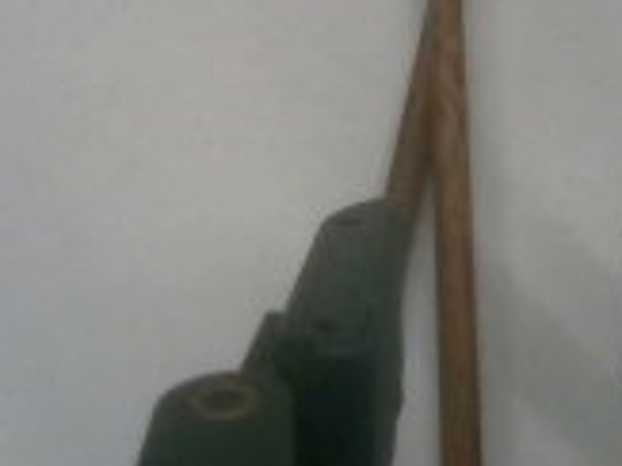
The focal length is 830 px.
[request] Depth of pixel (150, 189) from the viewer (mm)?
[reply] around 152 millimeters
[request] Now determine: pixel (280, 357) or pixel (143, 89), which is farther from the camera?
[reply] pixel (143, 89)
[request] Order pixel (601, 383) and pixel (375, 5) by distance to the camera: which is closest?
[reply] pixel (601, 383)
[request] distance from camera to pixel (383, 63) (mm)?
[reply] around 151 millimeters
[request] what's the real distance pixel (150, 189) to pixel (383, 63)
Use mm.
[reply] around 47 millimeters
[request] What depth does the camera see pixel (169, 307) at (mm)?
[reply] around 146 millimeters
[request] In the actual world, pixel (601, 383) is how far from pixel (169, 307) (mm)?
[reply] around 73 millimeters
